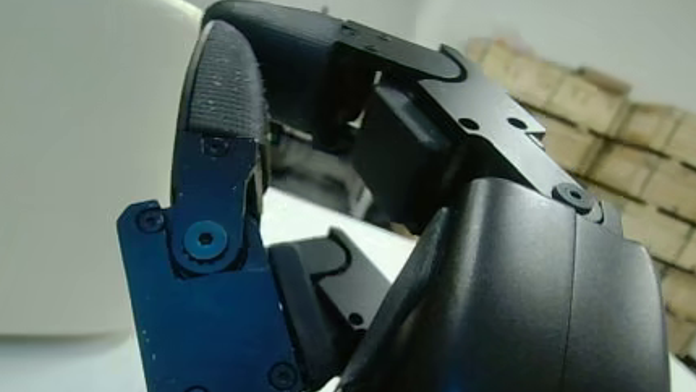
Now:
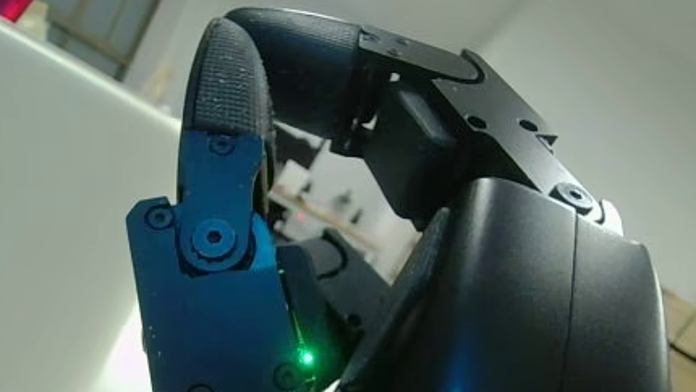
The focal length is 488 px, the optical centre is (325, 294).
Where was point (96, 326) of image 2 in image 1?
hidden
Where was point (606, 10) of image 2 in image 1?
out of view
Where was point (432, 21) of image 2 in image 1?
out of view
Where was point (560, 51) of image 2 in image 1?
out of view
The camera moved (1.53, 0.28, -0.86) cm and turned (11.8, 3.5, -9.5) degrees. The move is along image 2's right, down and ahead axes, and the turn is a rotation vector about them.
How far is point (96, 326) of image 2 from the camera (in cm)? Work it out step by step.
In image 1: hidden, so can't triangulate
Depth ≈ 25.1 cm
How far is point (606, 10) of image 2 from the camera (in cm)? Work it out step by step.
In image 1: out of view, so can't triangulate
Depth ≈ 299.4 cm
